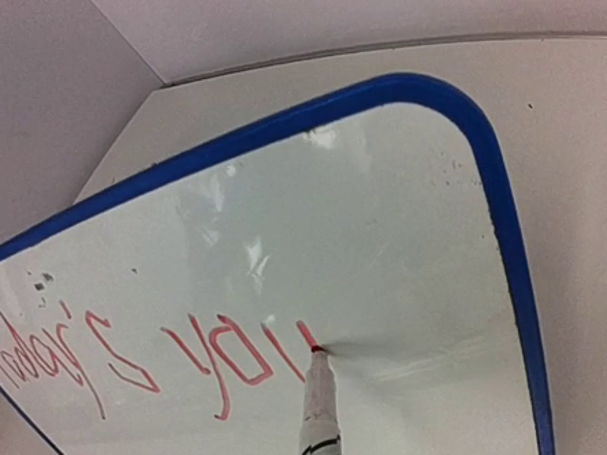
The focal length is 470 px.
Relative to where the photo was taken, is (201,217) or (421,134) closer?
(421,134)

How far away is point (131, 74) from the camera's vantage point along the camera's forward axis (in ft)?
2.541

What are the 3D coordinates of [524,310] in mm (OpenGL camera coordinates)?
(55, -20, -107)

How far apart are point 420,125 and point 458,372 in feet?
0.236

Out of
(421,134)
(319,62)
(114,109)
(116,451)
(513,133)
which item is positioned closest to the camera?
(421,134)

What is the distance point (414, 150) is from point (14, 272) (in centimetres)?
16.3

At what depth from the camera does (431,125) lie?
0.303 feet

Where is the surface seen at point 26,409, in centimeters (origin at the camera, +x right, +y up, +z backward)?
(-17.6, -11.0, -24.6)

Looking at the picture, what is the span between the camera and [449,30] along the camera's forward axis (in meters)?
0.479

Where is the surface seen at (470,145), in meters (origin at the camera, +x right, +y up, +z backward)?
(0.034, 0.017, -0.092)

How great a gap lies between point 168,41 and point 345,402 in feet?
2.334

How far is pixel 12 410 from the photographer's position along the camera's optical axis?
47.3 cm

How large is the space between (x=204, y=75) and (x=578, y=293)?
0.654 m

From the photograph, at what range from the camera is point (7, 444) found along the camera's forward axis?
1.453 feet

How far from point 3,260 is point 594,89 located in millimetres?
419

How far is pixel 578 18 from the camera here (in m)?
0.381

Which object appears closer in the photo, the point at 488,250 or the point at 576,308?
the point at 488,250

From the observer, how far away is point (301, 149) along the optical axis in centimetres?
10.5

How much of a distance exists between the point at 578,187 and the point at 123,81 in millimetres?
730

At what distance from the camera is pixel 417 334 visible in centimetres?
12.1

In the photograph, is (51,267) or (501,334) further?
(51,267)

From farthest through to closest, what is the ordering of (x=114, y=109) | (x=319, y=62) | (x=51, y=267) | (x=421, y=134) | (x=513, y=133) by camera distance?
(x=114, y=109) > (x=319, y=62) > (x=513, y=133) > (x=51, y=267) > (x=421, y=134)

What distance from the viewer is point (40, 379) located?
0.699 ft
